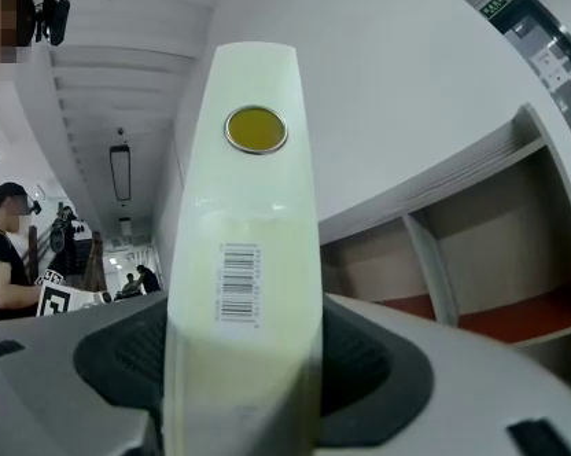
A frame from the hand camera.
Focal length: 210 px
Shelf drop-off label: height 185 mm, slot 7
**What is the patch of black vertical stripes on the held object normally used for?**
It is a barcode, used to identify a product when scanned.

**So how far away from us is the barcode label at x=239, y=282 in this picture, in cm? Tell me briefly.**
The depth is 8.0 centimetres.

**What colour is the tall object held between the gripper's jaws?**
Pale yellowish green

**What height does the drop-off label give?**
185 mm

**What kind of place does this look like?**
It looks like an indoor room with white walls, shelving and several people in the background.

